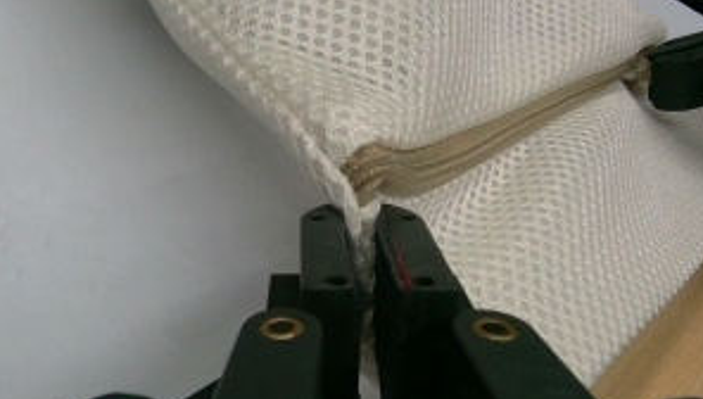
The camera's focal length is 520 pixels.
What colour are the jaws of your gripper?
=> Black
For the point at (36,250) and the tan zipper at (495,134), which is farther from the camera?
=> The tan zipper at (495,134)
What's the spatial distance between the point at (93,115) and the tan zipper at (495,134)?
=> 13 centimeters
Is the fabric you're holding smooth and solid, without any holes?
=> No, the fabric is a mesh with many small holes.
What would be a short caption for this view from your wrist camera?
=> Gripper pinching a zippered mesh bag
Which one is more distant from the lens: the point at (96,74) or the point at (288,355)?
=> The point at (96,74)
